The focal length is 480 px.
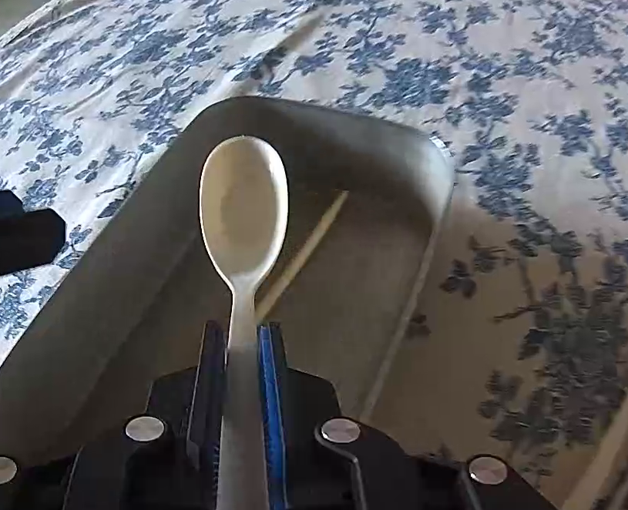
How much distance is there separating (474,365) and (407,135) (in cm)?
10.3

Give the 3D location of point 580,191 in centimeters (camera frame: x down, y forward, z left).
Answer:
(-3.3, 24.5, -15.7)

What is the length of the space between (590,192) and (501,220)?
2.64 inches

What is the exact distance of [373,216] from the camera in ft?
0.78

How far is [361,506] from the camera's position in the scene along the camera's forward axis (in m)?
0.07

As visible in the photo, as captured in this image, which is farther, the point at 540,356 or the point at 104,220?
the point at 104,220

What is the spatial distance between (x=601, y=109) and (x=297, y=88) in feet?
0.73

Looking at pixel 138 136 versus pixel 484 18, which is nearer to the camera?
pixel 138 136

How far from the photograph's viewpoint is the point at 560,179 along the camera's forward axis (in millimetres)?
250

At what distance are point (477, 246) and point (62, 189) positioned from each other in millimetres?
249

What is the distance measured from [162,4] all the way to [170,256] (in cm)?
34.6

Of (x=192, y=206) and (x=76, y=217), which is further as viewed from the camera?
(x=76, y=217)

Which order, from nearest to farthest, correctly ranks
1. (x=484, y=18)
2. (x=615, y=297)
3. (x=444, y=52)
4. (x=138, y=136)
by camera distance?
(x=615, y=297)
(x=138, y=136)
(x=444, y=52)
(x=484, y=18)

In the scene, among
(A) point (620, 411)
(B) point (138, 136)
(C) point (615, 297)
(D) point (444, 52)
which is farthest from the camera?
(D) point (444, 52)

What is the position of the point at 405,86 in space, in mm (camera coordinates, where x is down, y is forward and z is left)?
(-113, 308, -65)

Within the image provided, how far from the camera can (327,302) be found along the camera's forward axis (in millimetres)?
214

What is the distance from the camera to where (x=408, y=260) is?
0.22 metres

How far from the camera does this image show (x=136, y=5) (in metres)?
0.44

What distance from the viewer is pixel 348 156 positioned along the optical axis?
227 millimetres

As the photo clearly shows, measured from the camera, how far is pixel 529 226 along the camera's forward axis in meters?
0.23

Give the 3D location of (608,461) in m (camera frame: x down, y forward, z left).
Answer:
(0.088, 0.158, -0.127)

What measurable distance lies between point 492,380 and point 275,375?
125mm

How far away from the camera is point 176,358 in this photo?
20.1cm
